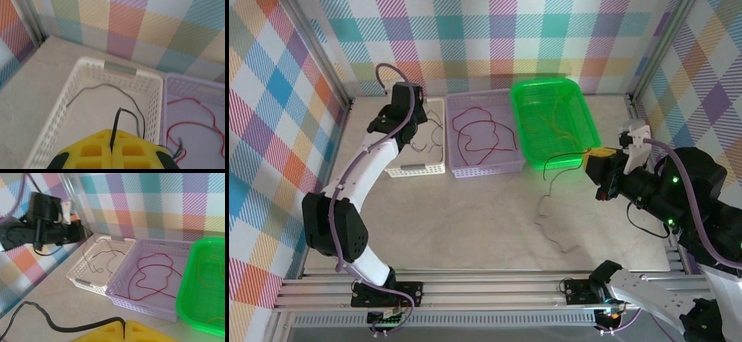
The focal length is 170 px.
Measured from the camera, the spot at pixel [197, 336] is 481 millimeters away.
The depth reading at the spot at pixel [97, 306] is 670 millimeters.
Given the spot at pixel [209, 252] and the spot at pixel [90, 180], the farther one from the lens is the spot at pixel [90, 180].
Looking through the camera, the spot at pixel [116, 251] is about 893 millimeters away.
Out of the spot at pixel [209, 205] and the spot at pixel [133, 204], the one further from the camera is the spot at pixel [133, 204].
